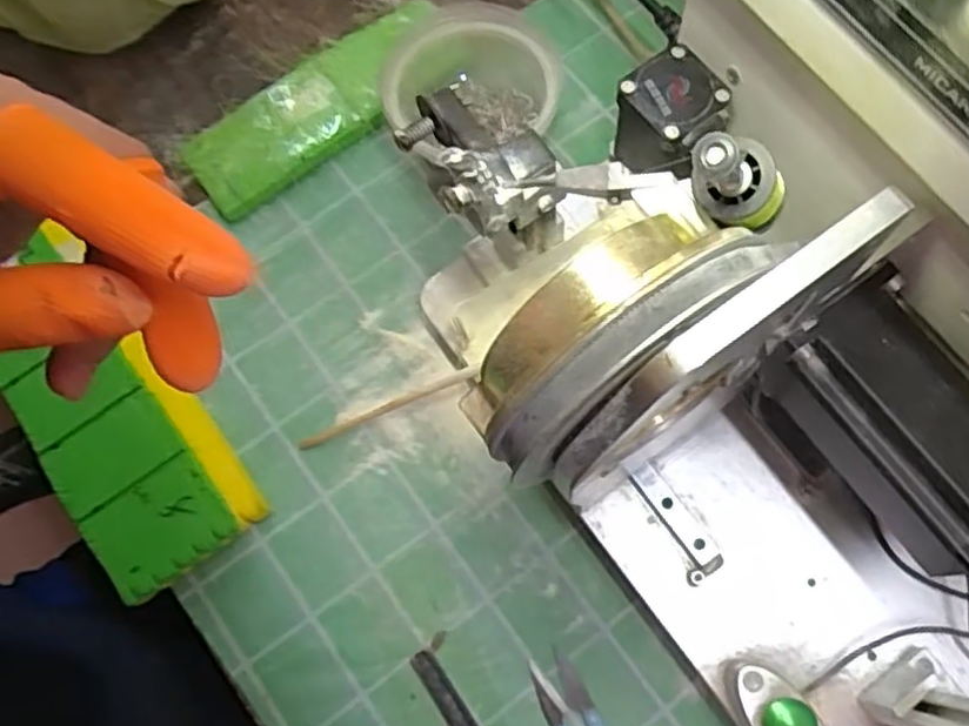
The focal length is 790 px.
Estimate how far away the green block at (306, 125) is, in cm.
50.1
